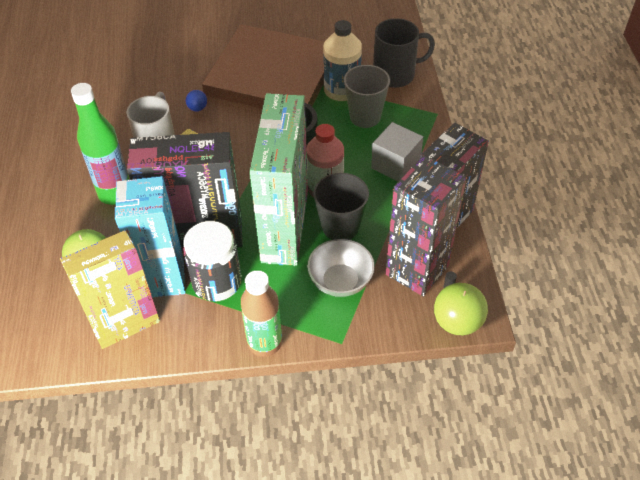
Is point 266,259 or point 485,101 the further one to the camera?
point 485,101

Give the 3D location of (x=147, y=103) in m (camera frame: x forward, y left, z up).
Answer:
(1.396, 0.308, 0.244)

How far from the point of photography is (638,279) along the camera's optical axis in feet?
6.971

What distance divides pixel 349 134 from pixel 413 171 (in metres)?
0.365

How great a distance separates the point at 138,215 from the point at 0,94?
632 mm

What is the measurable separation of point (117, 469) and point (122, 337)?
77.7 centimetres

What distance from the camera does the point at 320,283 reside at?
1.215 m

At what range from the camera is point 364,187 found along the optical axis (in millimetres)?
1240

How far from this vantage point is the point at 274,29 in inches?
63.82

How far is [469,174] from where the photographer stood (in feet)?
3.920

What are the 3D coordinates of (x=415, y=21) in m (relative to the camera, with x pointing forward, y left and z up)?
(1.632, -0.200, 0.457)

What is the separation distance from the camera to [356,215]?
1.219 meters

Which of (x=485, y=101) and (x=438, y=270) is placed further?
(x=485, y=101)

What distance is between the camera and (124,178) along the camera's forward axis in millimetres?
1308

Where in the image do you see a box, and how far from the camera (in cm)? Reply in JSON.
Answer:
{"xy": [266, 67], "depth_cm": 150.3}

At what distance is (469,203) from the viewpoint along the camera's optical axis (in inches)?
50.18

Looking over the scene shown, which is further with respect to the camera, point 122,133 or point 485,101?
point 485,101

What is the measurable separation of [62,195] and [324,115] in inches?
19.38
